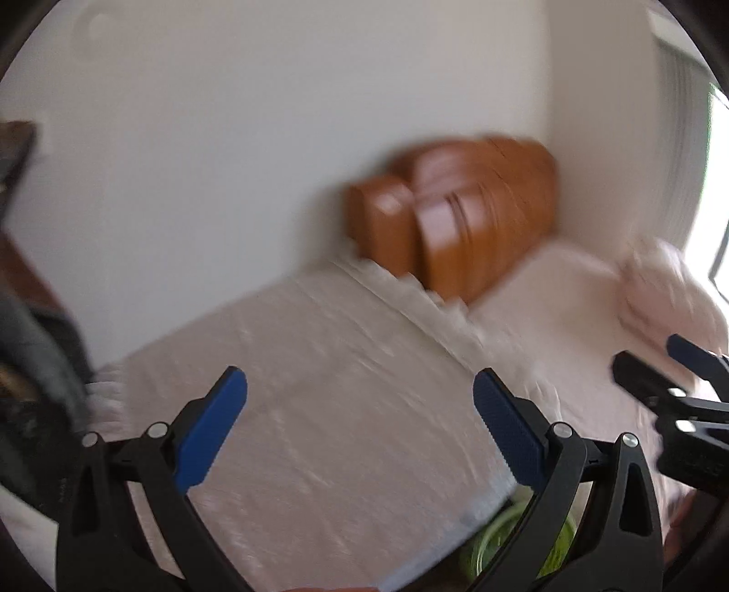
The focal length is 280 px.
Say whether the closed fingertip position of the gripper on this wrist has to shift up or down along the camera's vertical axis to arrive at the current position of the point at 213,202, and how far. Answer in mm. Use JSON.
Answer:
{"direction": "up", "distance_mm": 218}

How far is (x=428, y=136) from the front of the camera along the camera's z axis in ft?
2.320

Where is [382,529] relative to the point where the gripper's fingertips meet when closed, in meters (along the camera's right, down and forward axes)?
(0.026, 0.231, 0.108)

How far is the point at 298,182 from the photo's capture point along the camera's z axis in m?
0.562

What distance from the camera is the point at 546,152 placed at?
3.652 ft

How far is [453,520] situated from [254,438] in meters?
0.283

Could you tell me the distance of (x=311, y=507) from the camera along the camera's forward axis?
0.263 meters

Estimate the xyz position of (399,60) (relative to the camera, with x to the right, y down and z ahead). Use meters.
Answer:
(0.102, -0.602, 0.522)

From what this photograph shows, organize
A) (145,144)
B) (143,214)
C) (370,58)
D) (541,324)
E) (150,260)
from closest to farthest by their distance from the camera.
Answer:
(145,144)
(143,214)
(150,260)
(370,58)
(541,324)

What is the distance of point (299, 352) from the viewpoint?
46.3 centimetres

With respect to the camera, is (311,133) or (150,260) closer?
(150,260)

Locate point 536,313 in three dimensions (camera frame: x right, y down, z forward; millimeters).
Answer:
(677, 63, 920)

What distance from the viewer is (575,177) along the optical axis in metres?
1.199

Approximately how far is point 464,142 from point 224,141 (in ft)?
2.179

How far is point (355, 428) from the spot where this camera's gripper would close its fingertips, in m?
0.264

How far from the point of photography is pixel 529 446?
0.065 meters

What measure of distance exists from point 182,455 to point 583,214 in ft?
6.356

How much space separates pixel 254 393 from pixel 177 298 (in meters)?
0.284

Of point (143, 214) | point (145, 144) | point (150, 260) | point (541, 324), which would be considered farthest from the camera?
point (541, 324)

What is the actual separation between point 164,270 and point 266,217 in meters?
0.243

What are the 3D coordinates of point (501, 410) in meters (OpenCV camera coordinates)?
(0.051, 0.040, 0.085)

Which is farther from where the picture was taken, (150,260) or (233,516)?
(150,260)

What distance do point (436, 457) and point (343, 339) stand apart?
25.0 cm

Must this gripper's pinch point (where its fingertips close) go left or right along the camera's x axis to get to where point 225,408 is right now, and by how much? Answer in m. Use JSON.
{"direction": "left", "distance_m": 0.050}

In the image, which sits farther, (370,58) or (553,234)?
(553,234)

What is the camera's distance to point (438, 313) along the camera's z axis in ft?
1.633

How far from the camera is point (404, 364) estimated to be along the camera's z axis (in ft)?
1.422
